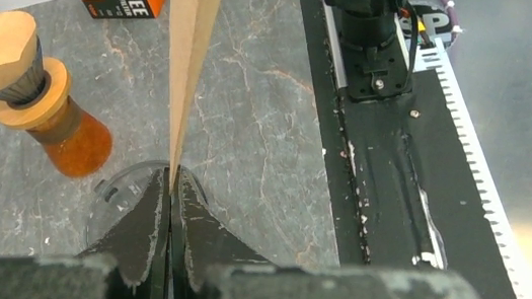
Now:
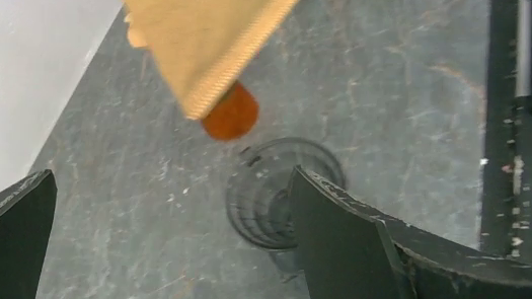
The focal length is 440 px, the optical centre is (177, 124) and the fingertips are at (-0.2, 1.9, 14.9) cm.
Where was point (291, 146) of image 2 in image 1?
[146, 171]
